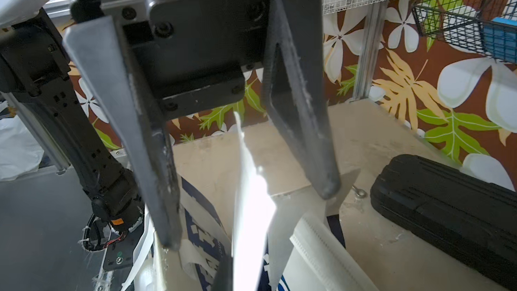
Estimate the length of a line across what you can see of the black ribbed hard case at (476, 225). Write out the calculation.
Actual span: about 14.4 cm
Endpoints: (459, 261), (496, 185)
Span in the image = sqrt((496 - 459)^2 + (261 - 185)^2) = 85 px
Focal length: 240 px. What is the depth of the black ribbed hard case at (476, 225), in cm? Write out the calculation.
Distance = focal length * actual span / span in the image = 240 * 14.4 / 85 = 40.7 cm
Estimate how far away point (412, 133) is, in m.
0.65
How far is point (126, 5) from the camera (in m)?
0.10
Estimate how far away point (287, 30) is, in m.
0.09
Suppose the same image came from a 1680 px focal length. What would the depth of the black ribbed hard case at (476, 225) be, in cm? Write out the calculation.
Distance = focal length * actual span / span in the image = 1680 * 14.4 / 85 = 284.6 cm
